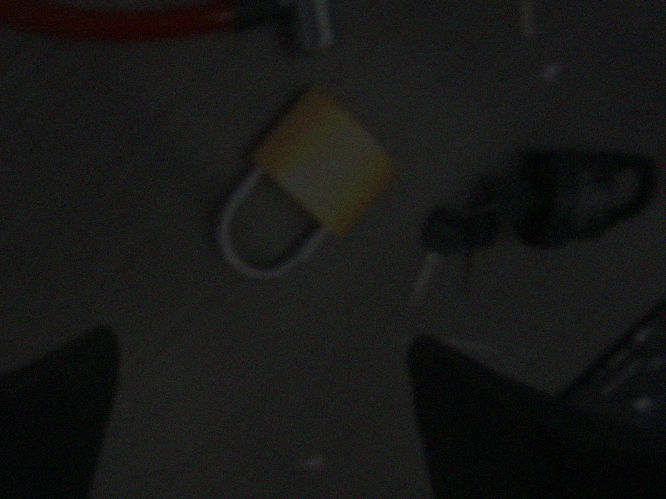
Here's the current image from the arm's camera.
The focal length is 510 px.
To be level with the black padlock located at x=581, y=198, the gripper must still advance 14.1 cm.
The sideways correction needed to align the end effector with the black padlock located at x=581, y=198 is 18.4 cm to the right.
